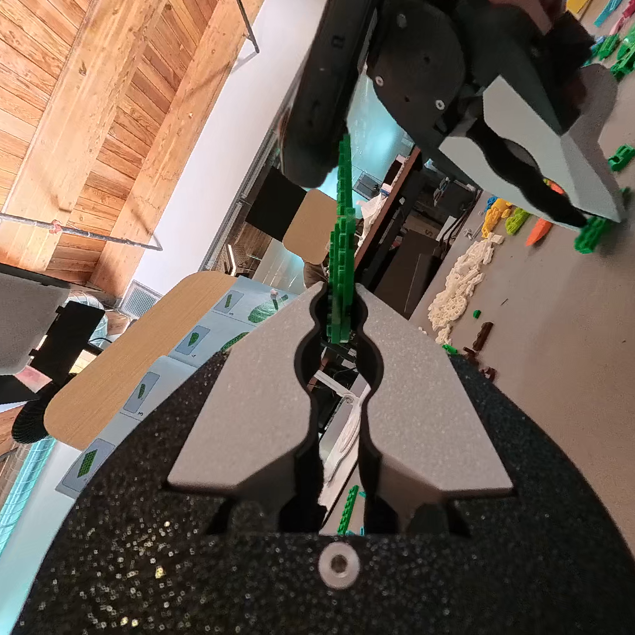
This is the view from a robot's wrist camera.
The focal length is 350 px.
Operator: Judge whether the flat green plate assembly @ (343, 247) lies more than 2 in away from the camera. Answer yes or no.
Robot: Yes.
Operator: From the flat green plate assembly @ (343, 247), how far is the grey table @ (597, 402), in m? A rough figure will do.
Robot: About 0.12 m.
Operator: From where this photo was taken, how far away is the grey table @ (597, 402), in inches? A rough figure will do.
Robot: About 5 in.
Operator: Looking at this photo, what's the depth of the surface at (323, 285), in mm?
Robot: About 124 mm.
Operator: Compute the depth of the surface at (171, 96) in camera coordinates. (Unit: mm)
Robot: About 3873 mm.
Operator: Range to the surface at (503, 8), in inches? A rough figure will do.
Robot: About 6 in.
